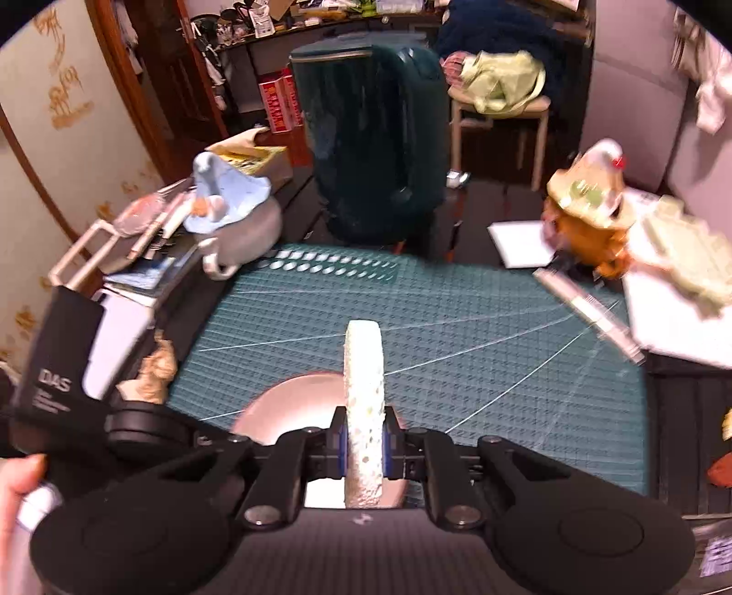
(1) Compared with the point at [627, 424], is the sponge at [363, 403] closer to the camera? Return JSON.
Solution: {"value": true}
(2) Compared with the point at [525, 195], is the dark green kettle at [375, 142] closer to the camera? Return JSON.
Solution: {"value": true}
(3) Compared with the point at [172, 134], is the point at [411, 107] closer to the camera? Return JSON.
Solution: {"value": true}
(4) Compared with the point at [468, 84], is the orange figurine mug at [590, 215] closer to the camera? Return JSON.
Solution: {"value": true}
(5) Compared with the point at [607, 292], is the point at [549, 93] closer to the camera? Return JSON.
Solution: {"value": false}
